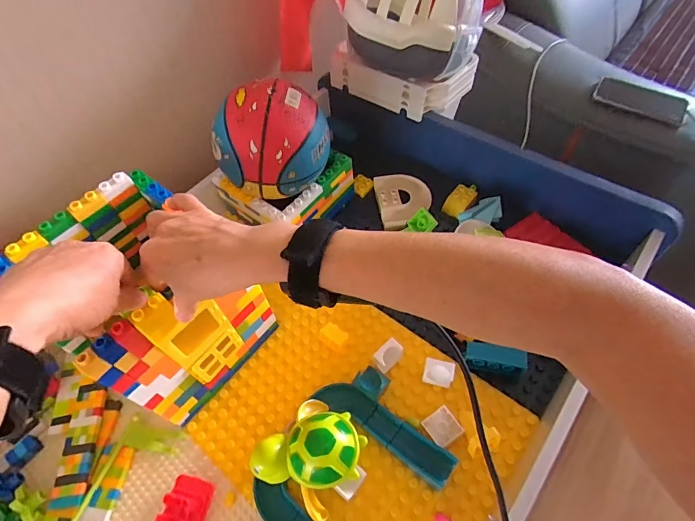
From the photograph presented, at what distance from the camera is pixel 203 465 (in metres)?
0.43

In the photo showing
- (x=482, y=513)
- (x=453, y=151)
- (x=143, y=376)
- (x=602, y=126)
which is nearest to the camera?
(x=143, y=376)

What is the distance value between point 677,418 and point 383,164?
55.9 centimetres

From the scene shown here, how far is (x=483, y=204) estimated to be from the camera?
1.911 ft

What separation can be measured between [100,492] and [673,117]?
104.4 cm

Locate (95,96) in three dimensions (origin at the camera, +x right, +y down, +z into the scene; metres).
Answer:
(-0.312, -0.203, 0.483)

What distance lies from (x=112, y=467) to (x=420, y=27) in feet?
2.08

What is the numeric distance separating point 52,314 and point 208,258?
9.6cm

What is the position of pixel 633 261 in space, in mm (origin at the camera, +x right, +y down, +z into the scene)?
(362, 1, 513)

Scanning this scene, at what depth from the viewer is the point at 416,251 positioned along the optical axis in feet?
0.79

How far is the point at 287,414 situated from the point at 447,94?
0.49m

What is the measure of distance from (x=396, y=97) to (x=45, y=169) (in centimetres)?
48.1

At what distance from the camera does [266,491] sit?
0.40 metres

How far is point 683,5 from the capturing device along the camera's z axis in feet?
5.07

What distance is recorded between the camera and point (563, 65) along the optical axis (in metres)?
0.90

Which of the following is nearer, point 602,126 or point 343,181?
point 343,181

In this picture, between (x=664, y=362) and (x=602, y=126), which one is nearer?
(x=664, y=362)

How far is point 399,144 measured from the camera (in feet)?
2.12

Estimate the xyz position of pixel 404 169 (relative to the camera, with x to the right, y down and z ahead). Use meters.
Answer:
(0.095, -0.153, 0.663)

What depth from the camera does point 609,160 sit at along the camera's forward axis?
2.856 ft

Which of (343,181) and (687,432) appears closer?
(687,432)

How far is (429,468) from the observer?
399 millimetres

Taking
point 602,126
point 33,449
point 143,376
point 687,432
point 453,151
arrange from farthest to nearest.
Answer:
point 602,126 > point 453,151 > point 33,449 > point 143,376 > point 687,432
